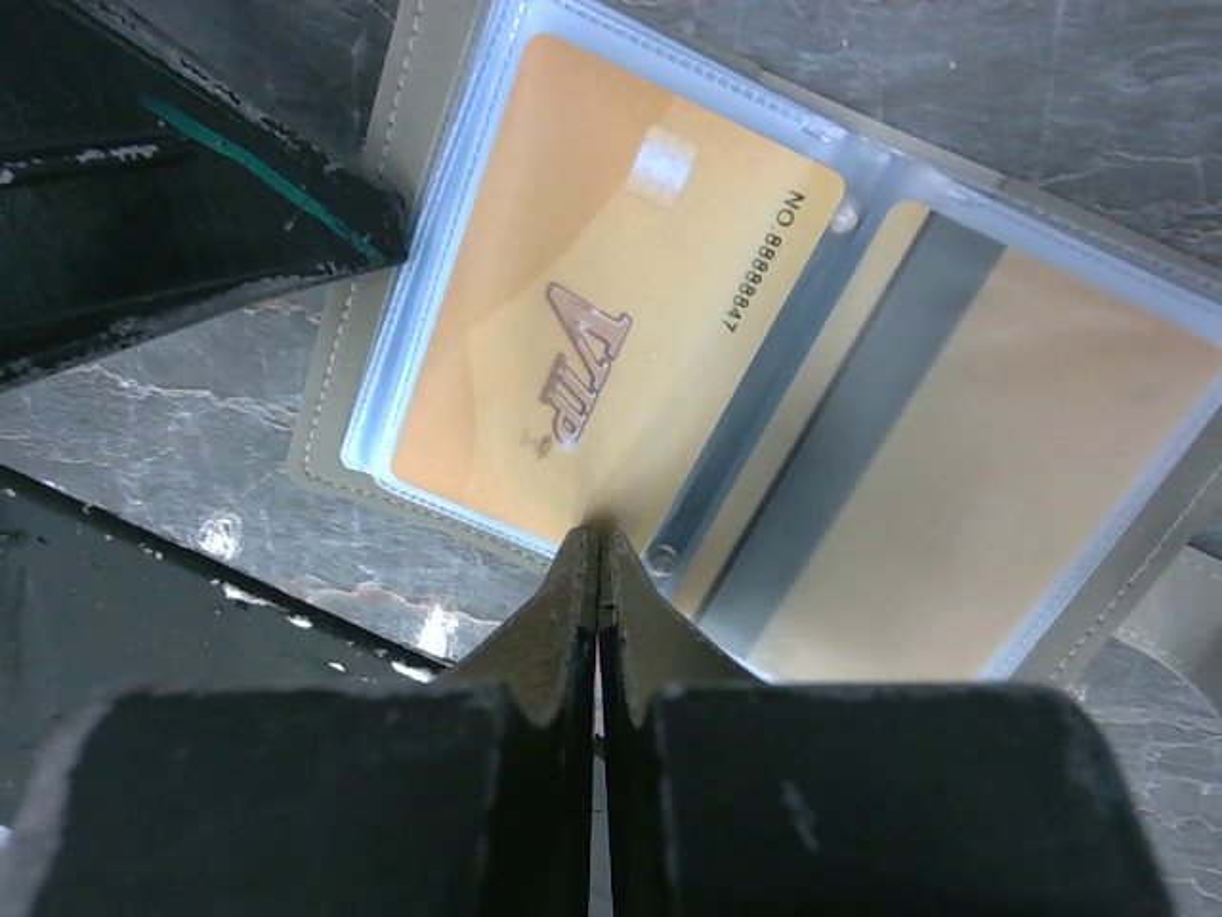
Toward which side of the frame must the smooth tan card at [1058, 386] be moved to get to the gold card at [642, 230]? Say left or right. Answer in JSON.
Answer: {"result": "left"}
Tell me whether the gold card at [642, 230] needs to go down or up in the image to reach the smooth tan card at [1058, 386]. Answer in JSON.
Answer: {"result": "down"}
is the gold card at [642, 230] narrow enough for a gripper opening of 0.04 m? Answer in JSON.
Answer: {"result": false}
